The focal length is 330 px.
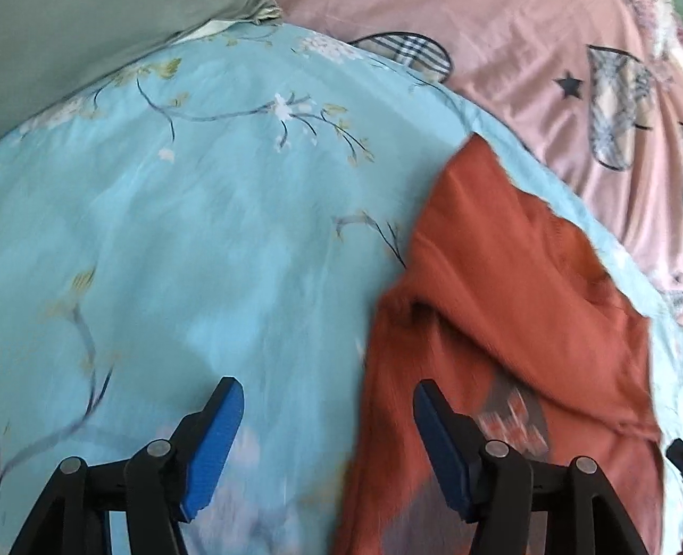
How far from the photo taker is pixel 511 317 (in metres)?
0.200

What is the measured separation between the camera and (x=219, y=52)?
253mm

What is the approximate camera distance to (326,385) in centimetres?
14.3

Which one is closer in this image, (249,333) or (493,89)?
(249,333)

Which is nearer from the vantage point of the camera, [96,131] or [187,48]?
[96,131]

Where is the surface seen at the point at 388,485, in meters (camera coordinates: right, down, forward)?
(0.021, 0.087, 0.117)

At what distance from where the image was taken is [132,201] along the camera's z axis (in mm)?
147

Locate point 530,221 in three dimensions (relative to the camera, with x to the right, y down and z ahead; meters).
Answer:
(0.202, -0.062, 0.306)

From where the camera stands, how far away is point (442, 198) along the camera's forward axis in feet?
0.734

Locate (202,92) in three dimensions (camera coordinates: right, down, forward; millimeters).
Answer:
(-109, -152, 218)

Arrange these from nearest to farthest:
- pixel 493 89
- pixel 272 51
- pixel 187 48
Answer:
1. pixel 187 48
2. pixel 272 51
3. pixel 493 89

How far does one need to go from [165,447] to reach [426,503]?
113mm

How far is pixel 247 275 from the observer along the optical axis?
156 mm

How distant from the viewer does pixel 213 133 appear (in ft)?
0.658

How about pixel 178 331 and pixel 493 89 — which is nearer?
pixel 178 331

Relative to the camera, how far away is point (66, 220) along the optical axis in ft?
0.400

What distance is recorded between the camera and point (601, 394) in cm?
23.1

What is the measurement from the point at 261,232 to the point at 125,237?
0.242ft

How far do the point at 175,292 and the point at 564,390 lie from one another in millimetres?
275

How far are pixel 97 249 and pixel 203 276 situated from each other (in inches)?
2.24

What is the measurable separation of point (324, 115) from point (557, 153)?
0.379 meters

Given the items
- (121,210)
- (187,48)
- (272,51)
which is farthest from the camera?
(272,51)

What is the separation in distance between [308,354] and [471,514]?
0.103 meters
